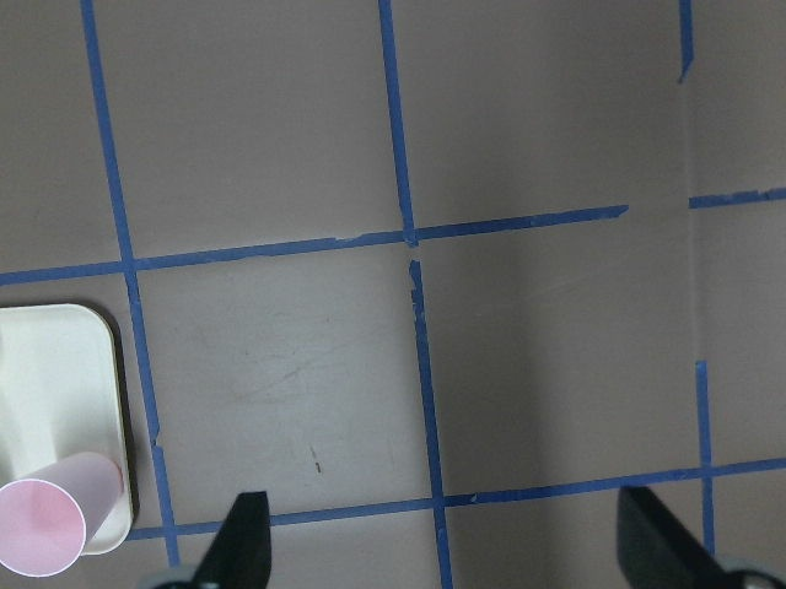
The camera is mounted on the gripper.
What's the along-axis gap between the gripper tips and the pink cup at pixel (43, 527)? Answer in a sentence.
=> In the pointing direction, the distance still to close between the jaws and the pink cup at pixel (43, 527) is 11.2 inches.
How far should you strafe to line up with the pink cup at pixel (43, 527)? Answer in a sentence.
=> The side offset from the fingertips to the pink cup at pixel (43, 527) works out to 11.9 inches to the left.
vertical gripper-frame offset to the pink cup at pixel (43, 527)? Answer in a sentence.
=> The up/down move of the end effector in its own frame that lines it up with the pink cup at pixel (43, 527) is 6.5 inches down.
